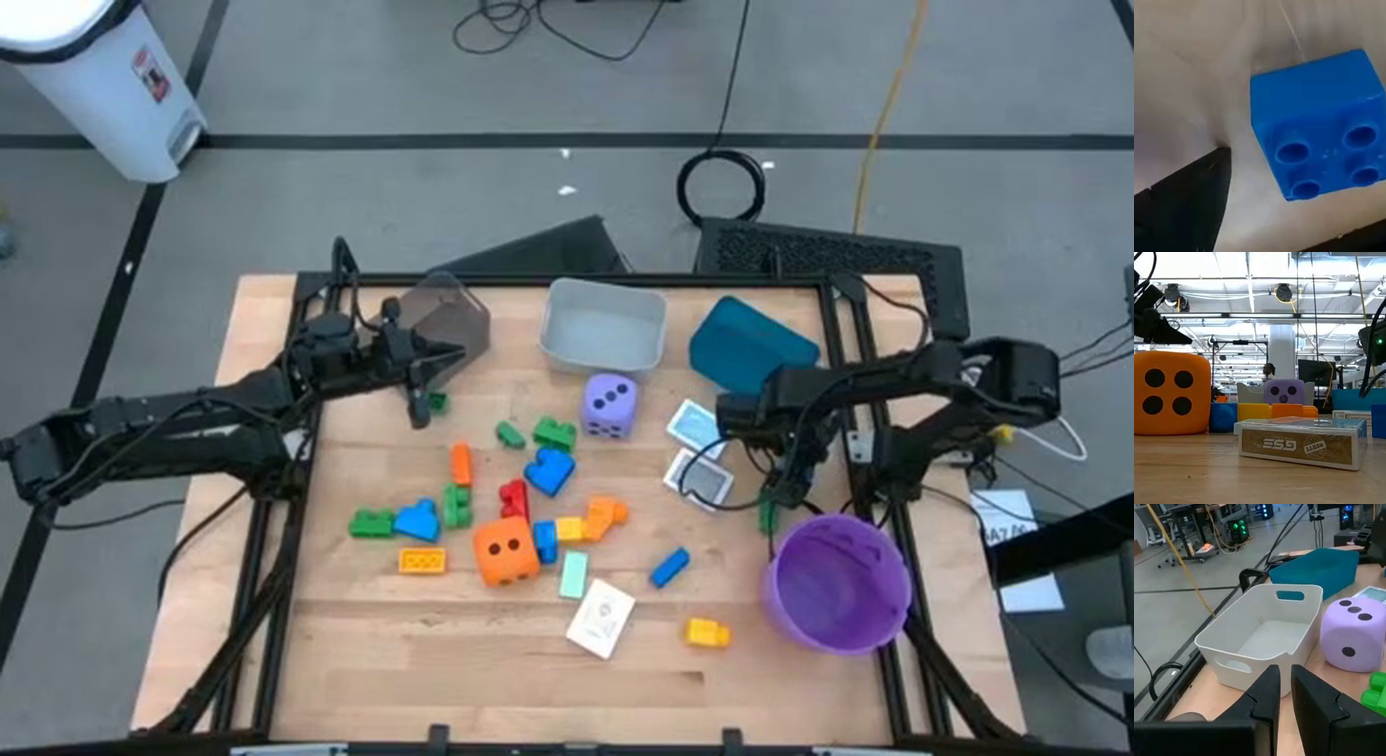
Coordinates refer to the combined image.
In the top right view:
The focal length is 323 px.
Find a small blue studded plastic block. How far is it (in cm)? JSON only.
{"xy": [1321, 123], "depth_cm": 7.9}
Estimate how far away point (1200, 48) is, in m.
0.083
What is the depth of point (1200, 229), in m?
0.080
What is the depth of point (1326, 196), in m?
0.131
